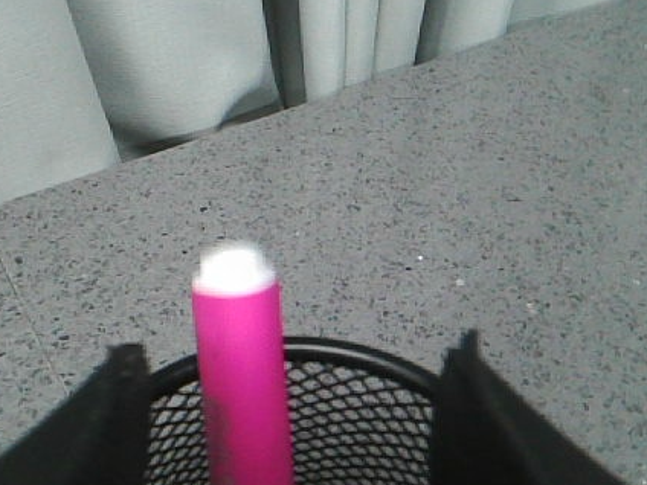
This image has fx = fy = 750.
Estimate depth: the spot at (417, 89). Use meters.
0.396 meters
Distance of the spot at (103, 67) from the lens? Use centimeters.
34.5 centimeters
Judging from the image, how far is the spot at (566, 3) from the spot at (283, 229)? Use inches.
12.0 inches
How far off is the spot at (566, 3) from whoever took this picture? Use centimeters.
50.4 centimeters
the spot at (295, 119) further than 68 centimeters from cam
no
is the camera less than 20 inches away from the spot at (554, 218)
yes
